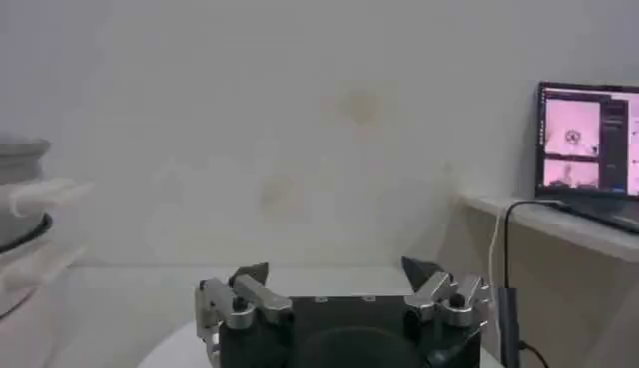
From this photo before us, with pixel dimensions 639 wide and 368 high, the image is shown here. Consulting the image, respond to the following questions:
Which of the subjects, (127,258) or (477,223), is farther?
(477,223)

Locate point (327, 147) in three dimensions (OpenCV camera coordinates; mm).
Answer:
(11, -78, 622)

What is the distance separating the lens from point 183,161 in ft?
1.914

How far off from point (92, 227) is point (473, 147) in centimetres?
74.5

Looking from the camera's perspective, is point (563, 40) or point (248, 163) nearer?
point (248, 163)

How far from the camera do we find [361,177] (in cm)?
64.1

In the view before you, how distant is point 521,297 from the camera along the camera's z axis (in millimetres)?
719

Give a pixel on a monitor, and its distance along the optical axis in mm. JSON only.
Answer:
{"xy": [588, 141], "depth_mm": 664}

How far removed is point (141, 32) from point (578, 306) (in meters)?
1.055

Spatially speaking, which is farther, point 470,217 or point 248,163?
point 470,217

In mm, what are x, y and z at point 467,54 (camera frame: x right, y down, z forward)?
(287, -264, 636)

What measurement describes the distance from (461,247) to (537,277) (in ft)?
0.625

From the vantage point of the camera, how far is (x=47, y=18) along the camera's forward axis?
0.513 metres

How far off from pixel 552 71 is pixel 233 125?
2.165 ft

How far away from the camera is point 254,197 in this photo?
614 mm

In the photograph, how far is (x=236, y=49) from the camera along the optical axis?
1.867ft

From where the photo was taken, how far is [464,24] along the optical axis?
2.054ft

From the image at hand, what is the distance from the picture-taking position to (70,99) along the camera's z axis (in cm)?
53.3
